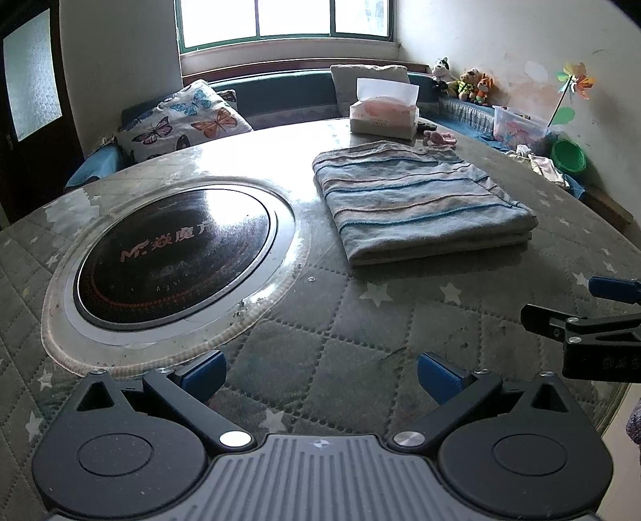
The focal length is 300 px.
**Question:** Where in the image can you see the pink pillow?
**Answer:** I can't find the pink pillow in this picture.

